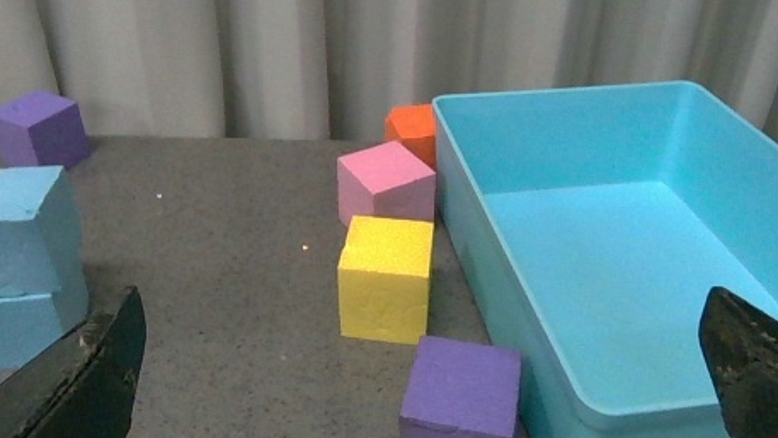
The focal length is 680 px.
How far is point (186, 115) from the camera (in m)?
0.71
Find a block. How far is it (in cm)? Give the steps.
Pixel: (460, 404)
Edge pixels: (400, 418), (515, 425)
Span in the image = √((515 - 400)² + (425 - 418)²) = 115 px
Real span ≈ 5.8 cm
Distance from the camera = focal length · real span / span in the image = 680 · 5.8 / 115 = 34.3 cm
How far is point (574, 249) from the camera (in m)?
0.55
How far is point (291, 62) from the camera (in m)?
0.68
